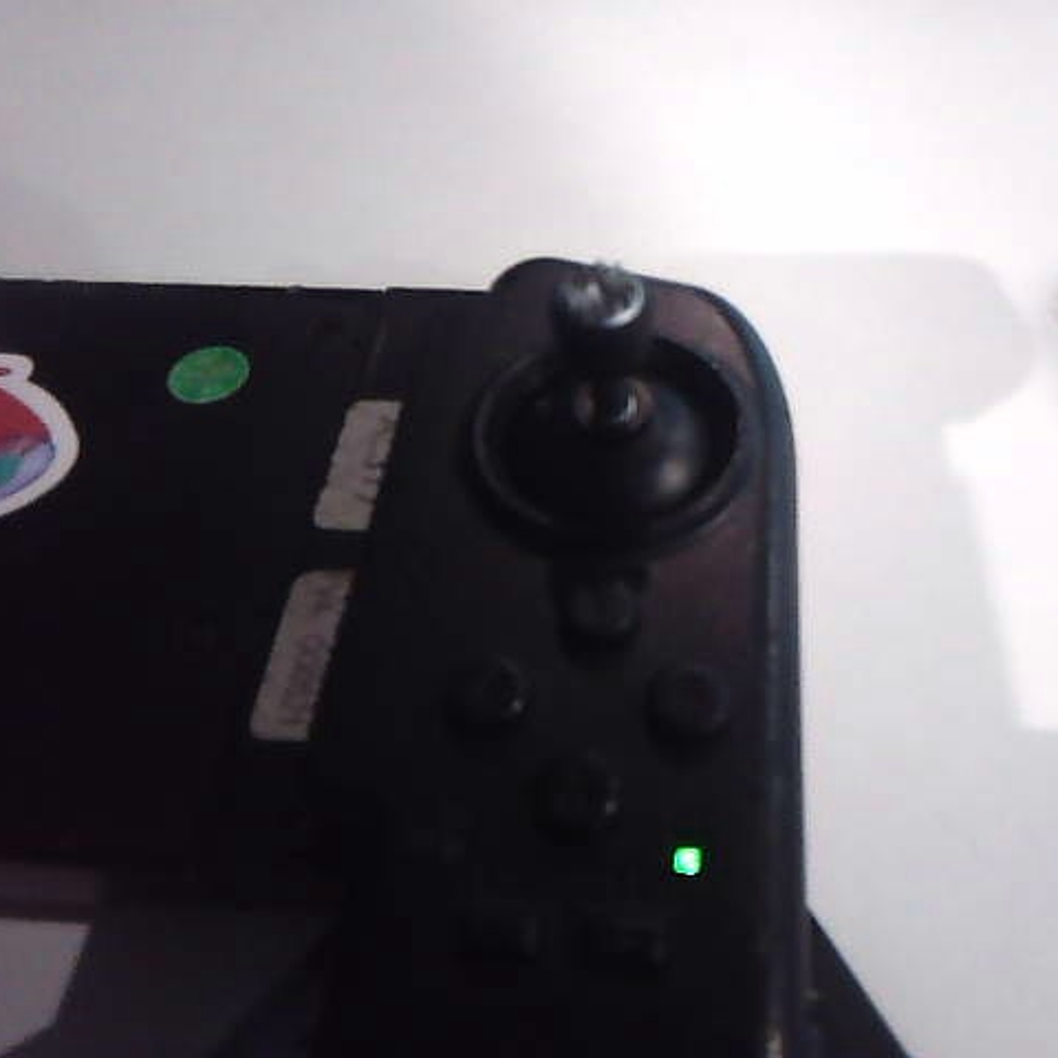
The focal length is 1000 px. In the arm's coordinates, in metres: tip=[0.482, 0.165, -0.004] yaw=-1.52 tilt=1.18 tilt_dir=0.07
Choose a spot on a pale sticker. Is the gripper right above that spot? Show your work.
Pale sticker: pixel (303, 644)
Spot straight below the gripper: (578, 916)
Gap right in the picture ≈ -0.030 m
Gap up in the picture ≈ 0.025 m
Picture right, in the arm's axes = (cos(yaw), sin(yaw)) = (cos(-1.52), sin(-1.52)) = (0.051, -0.999)
Picture up, in the arm's axes = (-sin(yaw), cos(yaw)) = (0.999, 0.051)
Move = gap right × picture right + gap up × picture up = -0.030 × (0.051, -0.999) + 0.025 × (0.999, 0.051) = (0.023, 0.031) m
Target = tip + move = (0.482, 0.165) + (0.023, 0.031) = (0.505, 0.196) m
Length of the move = √(0.023² + 0.031²) = 0.039 m
Lined up (within 0.02 m)? 0.039 ≥ 0.02, so no
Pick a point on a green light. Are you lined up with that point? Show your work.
Green light: pixel (686, 858)
Spot straight below the gripper: (578, 916)
Gap right in the picture ≈ 0.011 m
Gap up in the picture ≈ 0.000 m
Picture right, in the arm's axes = (cos(yaw), sin(yaw)) = (cos(-1.52), sin(-1.52)) = (0.051, -0.999)
Picture up, in the arm's axes = (-sin(yaw), cos(yaw)) = (0.999, 0.051)
Move = gap right × picture right + gap up × picture up = 0.011 × (0.051, -0.999) + 0.000 × (0.999, 0.051) = (0.001, -0.011) m
Target = tip + move = (0.482, 0.165) + (0.001, -0.011) = (0.483, 0.154) m
Length of the move = √(0.001² + (-0.011)²) = 0.011 m
Lined up (within 0.02 m)? 0.011 < 0.02, so yes
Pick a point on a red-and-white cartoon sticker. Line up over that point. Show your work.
Red-and-white cartoon sticker: pixel (14, 439)
Spot straight below the gripper: (578, 916)
Gap right in the picture ≈ -0.071 m
Gap up in the picture ≈ 0.053 m
Picture right, in the arm's axes = (cos(yaw), sin(yaw)) = (cos(-1.52), sin(-1.52)) = (0.051, -0.999)
Picture up, in the arm's axes = (-sin(yaw), cos(yaw)) = (0.999, 0.051)
Move = gap right × picture right + gap up × picture up = -0.071 × (0.051, -0.999) + 0.053 × (0.999, 0.051) = (0.049, 0.074) m
Target = tip + move = (0.482, 0.165) + (0.049, 0.074) = (0.531, 0.239) m
Length of the move = √(0.049² + 0.074²) = 0.089 m
Lined up before moving (within 0.02 m)? 0.089 ≥ 0.02, so no
